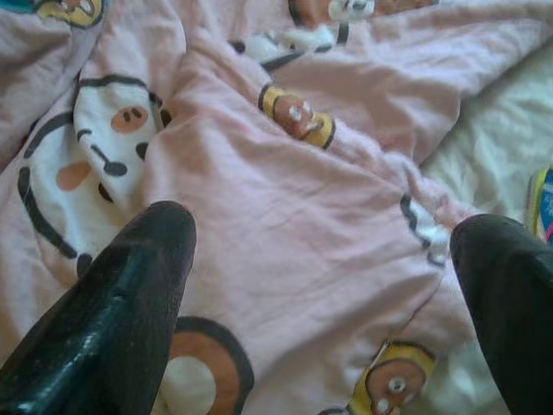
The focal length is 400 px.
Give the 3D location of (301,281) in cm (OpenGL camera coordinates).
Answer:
(1.7, -5.2, -27.8)

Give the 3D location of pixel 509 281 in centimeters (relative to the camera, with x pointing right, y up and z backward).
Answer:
(4.5, -1.4, -7.4)

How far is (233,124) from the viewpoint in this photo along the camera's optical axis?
310 mm

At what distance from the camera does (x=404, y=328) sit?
0.289 m

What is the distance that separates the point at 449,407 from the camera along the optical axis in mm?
299

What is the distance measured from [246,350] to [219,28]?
340 mm

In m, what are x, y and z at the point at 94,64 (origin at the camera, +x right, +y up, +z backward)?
(-0.171, 0.134, -0.376)

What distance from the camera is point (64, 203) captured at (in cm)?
33.3

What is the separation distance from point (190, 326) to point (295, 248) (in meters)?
0.089

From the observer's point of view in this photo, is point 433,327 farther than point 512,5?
No

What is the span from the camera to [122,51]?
1.278 feet

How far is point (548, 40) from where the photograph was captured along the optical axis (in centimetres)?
47.6

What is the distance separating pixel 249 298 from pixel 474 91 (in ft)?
0.998

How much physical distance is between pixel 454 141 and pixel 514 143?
0.223 ft

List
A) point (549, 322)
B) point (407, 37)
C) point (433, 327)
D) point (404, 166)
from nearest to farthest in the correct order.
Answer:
point (549, 322) → point (433, 327) → point (404, 166) → point (407, 37)

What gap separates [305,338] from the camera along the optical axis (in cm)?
26.8

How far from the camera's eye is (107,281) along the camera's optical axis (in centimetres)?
6.6

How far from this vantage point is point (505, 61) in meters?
0.413

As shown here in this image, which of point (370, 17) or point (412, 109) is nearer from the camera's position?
point (412, 109)

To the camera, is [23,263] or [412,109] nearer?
[23,263]

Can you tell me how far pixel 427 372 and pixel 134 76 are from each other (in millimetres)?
370

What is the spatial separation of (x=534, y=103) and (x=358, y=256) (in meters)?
0.310

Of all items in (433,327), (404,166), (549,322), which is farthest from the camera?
(404,166)
